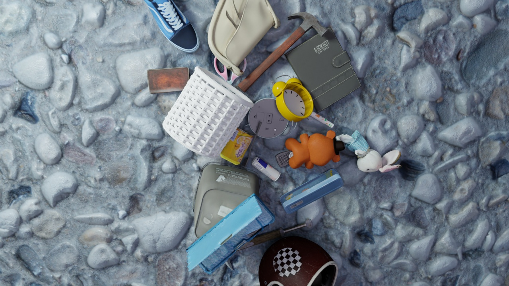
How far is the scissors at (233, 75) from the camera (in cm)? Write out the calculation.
Edges: (213, 65), (246, 65)
Physical size parallel to the image plane ≈ 10.0 cm
Size in the image = 246 - 213 = 33 px
Focal length ≈ 360 px
Distance = focal length × physical size / size in the image = 360 × 10.0 / 33 = 109.1 cm
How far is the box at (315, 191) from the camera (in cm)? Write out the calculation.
Edges: (283, 207), (340, 176)
Physical size parallel to the image plane ≈ 21.0 cm
Size in the image = √((340 - 283)² + (207 - 176)²) = 65 px
Distance = focal length × physical size / size in the image = 360 × 21.0 / 65 = 116.3 cm
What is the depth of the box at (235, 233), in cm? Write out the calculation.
Edges: (188, 270), (265, 205)
Physical size parallel to the image plane ≈ 24.9 cm
Size in the image = √((265 - 188)² + (270 - 205)²) = 101 px
Distance = focal length × physical size / size in the image = 360 × 24.9 / 101 = 88.8 cm
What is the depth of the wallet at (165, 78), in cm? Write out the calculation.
Edges: (147, 81), (189, 78)
Physical size parallel to the image plane ≈ 12.4 cm
Size in the image = √((189 - 147)² + (81 - 78)²) = 42 px
Distance = focal length × physical size / size in the image = 360 × 12.4 / 42 = 106.3 cm
